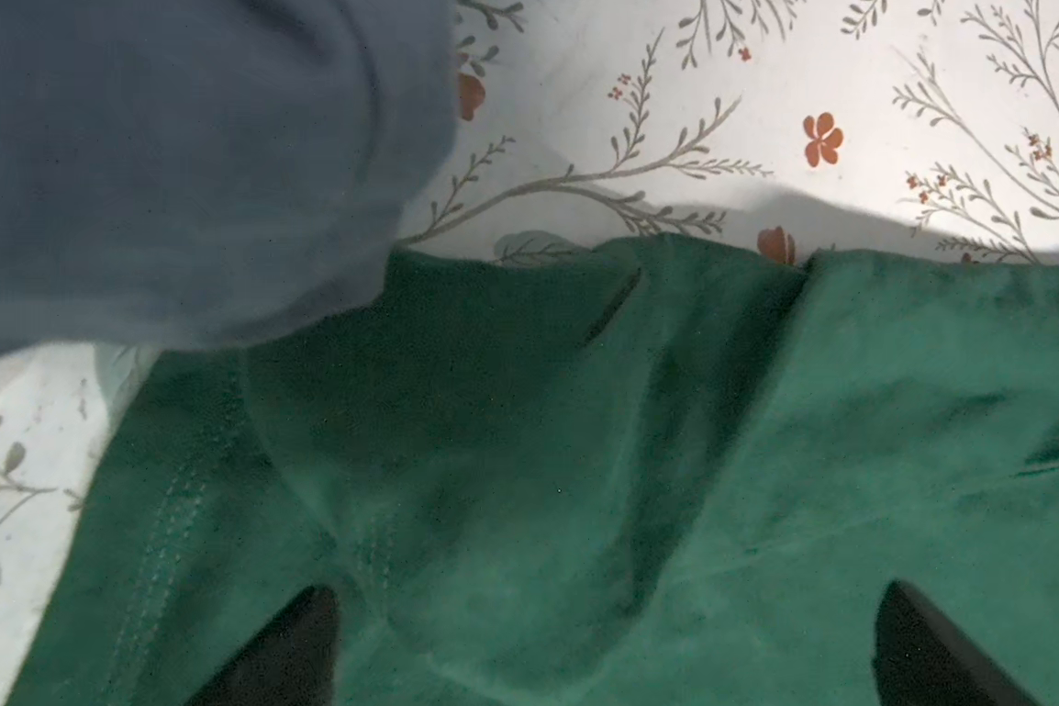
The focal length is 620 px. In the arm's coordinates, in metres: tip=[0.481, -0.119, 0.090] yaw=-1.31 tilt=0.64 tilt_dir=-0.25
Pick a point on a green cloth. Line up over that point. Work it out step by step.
Green cloth: at (612, 472)
Going straight down, the gripper lands at: (540, 551)
Error right in the picture ≈ 0.020 m
Error up in the picture ≈ 0.011 m
Picture right, in the arm's axes = (cos(yaw), sin(yaw)) = (cos(-1.31), sin(-1.31)) = (0.258, -0.966)
Picture up, in the arm's axes = (-sin(yaw), cos(yaw)) = (0.966, 0.258)
Move = error right * picture right + error up * picture up = 0.020 * (0.258, -0.966) + 0.011 * (0.966, 0.258) = (0.016, -0.016) m
Goal = tip + move = (0.481, -0.119) + (0.016, -0.016) = (0.497, -0.135) m
Distance to move = sqrt(0.016^2 + (-0.016)^2) = 0.023 m
Lined up before the move (within 0.02 m)? 0.023 >= 0.02, so no
